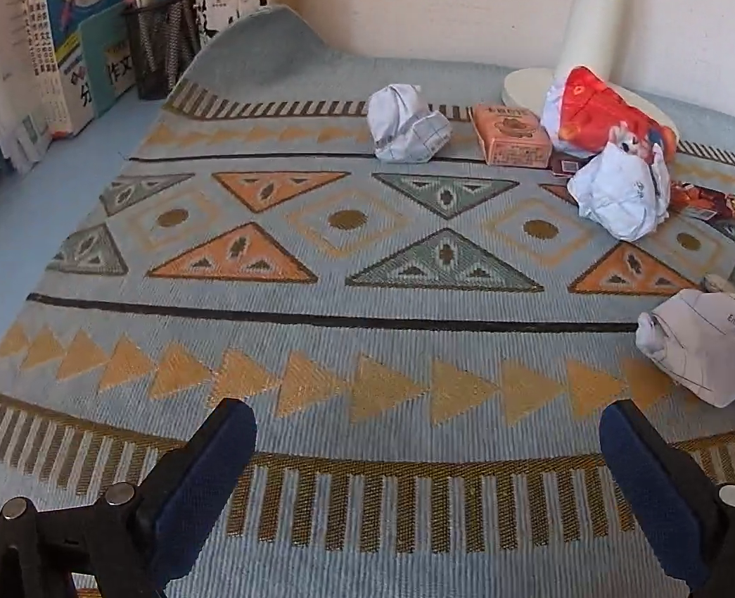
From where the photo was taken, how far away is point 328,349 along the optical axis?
0.166 m

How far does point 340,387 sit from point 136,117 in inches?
13.04

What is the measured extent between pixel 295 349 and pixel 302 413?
1.11 inches

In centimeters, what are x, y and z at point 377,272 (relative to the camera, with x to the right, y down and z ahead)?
(0.4, -1.2, 19.3)

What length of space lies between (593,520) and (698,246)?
0.185 meters

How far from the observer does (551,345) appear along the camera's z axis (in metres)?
0.163

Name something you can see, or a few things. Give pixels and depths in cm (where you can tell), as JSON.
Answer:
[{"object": "orange box", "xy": [510, 133], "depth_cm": 24.4}, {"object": "mesh pen holder", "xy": [163, 47]}, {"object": "red snack bag", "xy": [604, 110], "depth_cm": 19.5}]

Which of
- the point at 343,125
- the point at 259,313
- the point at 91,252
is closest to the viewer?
the point at 259,313

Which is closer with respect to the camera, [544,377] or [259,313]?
[544,377]

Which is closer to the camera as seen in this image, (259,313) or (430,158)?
(259,313)

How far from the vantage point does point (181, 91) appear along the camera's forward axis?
295 millimetres

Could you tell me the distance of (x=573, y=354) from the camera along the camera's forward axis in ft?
0.523

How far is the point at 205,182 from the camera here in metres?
0.247

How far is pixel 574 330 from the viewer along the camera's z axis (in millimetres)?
168

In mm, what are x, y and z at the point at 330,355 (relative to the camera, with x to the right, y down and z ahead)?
(-14, 21, 165)

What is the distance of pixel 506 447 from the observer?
0.136 metres

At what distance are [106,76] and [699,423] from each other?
51.5 centimetres

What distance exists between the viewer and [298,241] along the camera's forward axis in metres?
0.209
